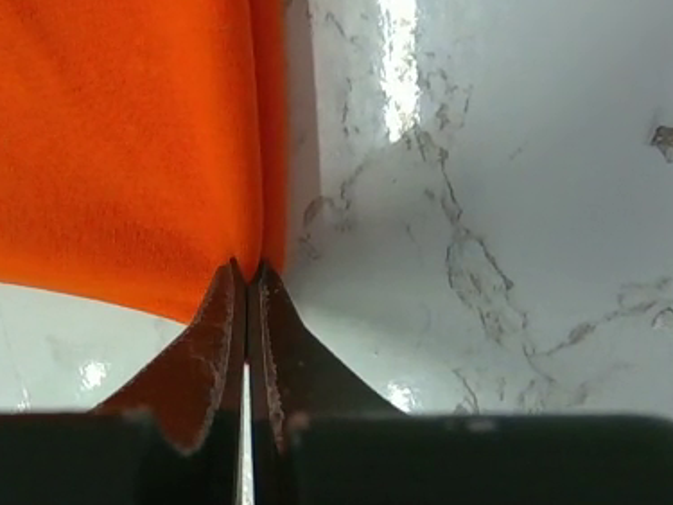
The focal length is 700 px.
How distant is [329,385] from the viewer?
3.45 inches

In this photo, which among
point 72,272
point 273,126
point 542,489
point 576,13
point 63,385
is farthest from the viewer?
point 63,385

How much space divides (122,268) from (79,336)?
0.05m

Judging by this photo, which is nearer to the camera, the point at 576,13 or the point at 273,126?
the point at 576,13

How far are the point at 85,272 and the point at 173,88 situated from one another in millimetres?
54

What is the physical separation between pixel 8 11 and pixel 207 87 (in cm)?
5.2

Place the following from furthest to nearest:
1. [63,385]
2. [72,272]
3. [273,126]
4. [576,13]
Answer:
[63,385], [72,272], [273,126], [576,13]

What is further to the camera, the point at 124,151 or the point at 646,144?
the point at 124,151

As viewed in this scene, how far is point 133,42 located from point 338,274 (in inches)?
2.44

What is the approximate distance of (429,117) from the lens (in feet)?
0.40

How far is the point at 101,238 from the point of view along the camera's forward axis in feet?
0.51

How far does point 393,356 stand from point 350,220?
3.1 centimetres

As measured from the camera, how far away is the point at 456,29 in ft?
0.37

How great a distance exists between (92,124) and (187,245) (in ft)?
0.11

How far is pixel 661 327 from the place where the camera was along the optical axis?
12.1cm

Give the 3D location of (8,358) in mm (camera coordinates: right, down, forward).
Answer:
(-107, 35, 221)

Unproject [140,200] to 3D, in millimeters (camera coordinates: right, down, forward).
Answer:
(-42, -11, 147)

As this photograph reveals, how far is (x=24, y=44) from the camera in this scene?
0.14 m

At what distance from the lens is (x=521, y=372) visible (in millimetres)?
137

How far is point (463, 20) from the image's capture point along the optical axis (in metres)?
0.11

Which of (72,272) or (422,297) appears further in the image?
(72,272)

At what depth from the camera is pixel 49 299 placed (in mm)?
196

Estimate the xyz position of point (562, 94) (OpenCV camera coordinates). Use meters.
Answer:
(0.034, -0.024, 0.110)
